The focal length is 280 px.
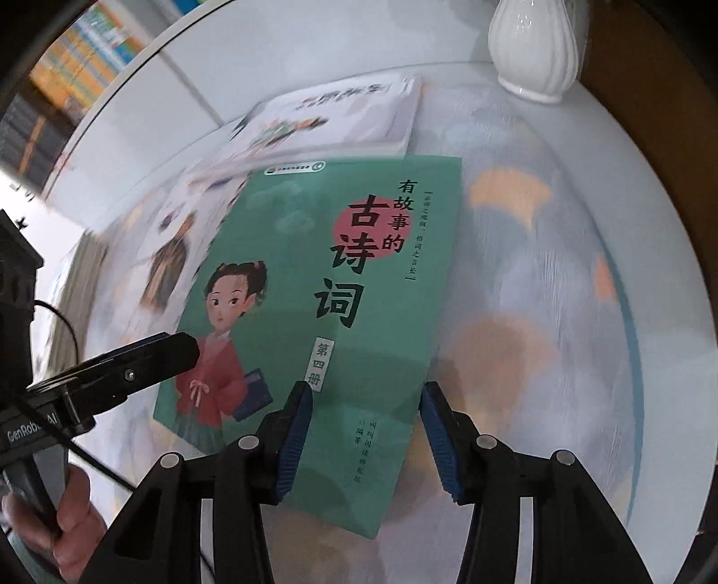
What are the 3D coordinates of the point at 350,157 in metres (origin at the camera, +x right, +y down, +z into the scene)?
(-0.008, -0.116, 0.177)

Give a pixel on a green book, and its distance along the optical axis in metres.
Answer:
[341,279], 0.144 metres

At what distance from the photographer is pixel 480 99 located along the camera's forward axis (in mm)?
174

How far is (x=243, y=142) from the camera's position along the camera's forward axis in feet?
0.78

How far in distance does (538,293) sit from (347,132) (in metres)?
0.19

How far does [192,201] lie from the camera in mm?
225

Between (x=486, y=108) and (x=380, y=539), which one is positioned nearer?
(x=380, y=539)

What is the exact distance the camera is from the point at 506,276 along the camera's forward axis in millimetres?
123

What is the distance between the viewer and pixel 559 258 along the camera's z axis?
0.387 ft

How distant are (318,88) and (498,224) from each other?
276 millimetres

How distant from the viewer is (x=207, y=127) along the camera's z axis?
0.28 metres

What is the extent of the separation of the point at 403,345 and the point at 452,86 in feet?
0.83

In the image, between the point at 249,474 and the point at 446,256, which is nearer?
the point at 249,474

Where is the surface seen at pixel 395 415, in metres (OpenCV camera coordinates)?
(0.015, 0.044, 0.116)

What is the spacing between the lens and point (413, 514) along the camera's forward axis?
0.333 ft

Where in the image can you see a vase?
(534,50)

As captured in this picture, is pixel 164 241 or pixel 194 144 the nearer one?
pixel 164 241

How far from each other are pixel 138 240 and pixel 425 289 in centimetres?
33.2

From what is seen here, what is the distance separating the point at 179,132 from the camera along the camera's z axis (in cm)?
27.3

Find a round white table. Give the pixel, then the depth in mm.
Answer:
(561, 270), 116 mm
